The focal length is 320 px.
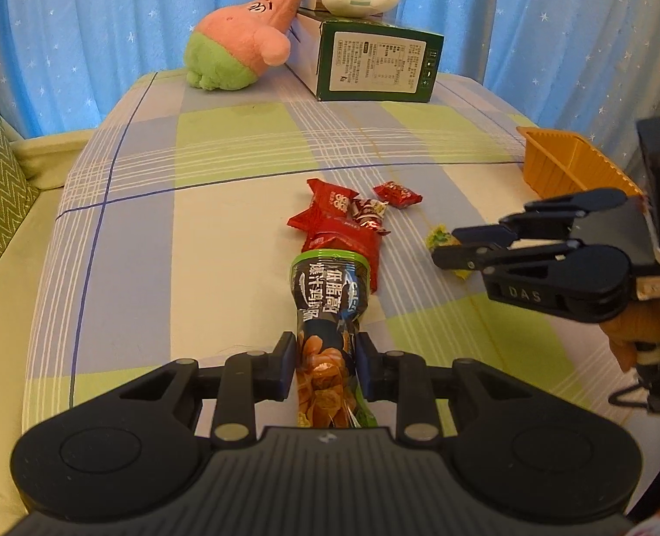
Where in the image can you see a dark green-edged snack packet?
(329, 299)

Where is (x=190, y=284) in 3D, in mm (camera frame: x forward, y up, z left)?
(217, -12, 100)

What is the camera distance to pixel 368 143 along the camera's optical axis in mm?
358

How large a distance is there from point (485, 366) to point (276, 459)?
0.069 meters

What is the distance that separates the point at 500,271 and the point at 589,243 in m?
0.060

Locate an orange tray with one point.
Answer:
(570, 164)

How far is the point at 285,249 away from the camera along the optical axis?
0.810ft

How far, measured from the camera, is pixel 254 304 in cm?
21.4

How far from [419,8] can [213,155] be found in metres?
0.714

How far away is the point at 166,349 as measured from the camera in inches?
7.25

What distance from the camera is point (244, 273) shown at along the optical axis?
0.751 ft

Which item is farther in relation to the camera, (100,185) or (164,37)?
(164,37)

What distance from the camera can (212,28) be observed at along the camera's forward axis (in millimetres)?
358

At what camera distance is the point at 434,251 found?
0.774 feet

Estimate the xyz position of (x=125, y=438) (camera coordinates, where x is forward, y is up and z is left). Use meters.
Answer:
(0.051, -0.036, 0.042)

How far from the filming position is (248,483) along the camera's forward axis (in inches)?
1.82

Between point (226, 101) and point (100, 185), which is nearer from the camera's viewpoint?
point (100, 185)

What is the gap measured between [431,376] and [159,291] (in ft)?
0.633

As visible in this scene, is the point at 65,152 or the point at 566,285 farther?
the point at 65,152
